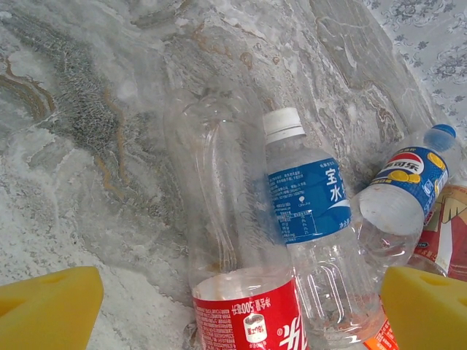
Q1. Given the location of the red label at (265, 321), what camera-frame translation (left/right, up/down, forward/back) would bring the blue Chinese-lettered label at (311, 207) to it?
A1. Left 0.032 m, down 0.053 m and back 0.036 m.

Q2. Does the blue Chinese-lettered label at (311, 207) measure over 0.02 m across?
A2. Yes.

